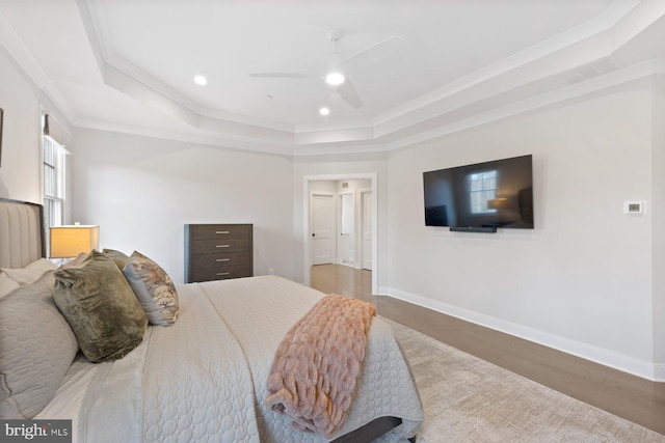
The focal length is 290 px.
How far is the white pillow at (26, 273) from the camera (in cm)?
156.2
